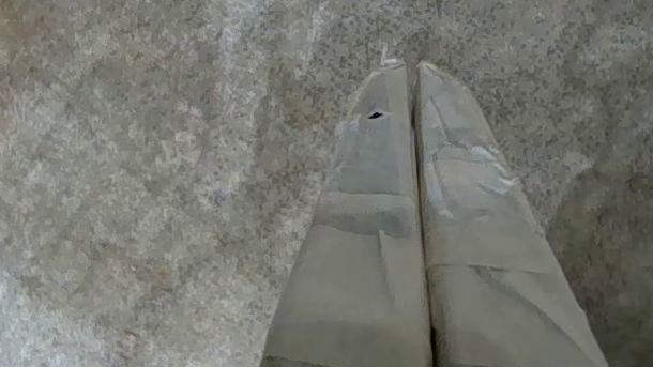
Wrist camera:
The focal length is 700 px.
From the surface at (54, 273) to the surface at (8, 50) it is 19 cm.
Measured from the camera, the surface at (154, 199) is 58 cm away.
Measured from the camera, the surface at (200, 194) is 58 cm away.
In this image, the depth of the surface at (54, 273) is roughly 59 cm.
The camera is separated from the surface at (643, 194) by 56 cm.
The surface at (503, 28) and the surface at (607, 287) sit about 23 cm from each other.
